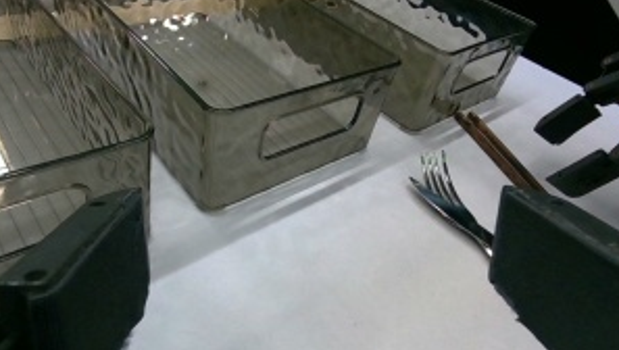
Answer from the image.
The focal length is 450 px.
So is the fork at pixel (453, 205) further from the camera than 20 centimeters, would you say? Yes
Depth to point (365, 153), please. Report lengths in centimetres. 35.4 centimeters
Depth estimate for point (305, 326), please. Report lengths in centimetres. 23.0 centimeters
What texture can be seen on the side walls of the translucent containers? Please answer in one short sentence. The side walls have a rippled, wavy texture.
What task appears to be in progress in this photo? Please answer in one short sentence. A robot appears to be preparing to sort eating utensils into the containers.
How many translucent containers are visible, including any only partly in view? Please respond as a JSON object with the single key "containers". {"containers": 3}
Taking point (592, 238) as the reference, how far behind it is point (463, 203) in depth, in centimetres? 25.8 centimeters
